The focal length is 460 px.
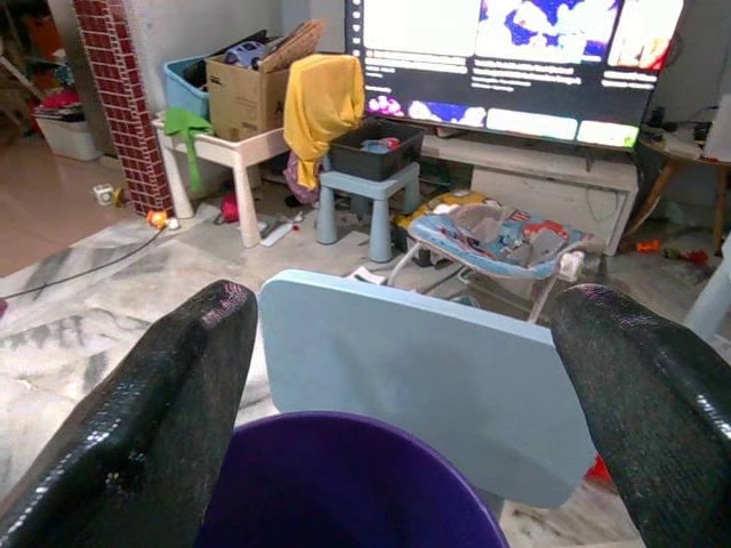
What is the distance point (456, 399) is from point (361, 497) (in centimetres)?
13.2

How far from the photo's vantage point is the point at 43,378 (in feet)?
4.140

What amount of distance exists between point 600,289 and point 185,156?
2.050m

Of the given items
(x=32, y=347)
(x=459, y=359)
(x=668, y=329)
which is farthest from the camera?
(x=32, y=347)

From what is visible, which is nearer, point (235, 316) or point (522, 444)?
point (235, 316)

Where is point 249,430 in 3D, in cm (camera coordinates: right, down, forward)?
(-9.3, 13.9, 38.5)

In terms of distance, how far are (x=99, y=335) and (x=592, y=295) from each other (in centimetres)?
157.7

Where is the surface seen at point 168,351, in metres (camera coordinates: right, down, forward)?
(-0.028, 0.013, 0.067)

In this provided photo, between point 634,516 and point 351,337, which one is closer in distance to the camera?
point 634,516

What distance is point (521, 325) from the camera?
0.436 meters

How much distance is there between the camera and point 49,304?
1.537 metres

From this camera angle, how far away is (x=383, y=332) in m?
0.476

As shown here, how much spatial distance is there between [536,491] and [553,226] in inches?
46.70

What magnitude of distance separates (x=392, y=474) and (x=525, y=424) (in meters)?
0.144

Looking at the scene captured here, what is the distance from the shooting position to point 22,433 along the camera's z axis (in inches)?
44.03

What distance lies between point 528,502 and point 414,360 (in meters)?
0.194

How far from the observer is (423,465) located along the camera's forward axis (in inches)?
14.82

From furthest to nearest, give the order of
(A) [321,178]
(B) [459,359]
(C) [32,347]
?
(A) [321,178]
(C) [32,347]
(B) [459,359]

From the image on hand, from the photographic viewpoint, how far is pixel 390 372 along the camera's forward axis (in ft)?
1.614

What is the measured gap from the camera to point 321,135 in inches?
64.59

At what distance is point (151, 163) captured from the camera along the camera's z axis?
6.174 ft

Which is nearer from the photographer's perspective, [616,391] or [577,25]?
[616,391]

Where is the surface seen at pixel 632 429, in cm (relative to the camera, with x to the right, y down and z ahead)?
(4.5, 2.8, 7.7)
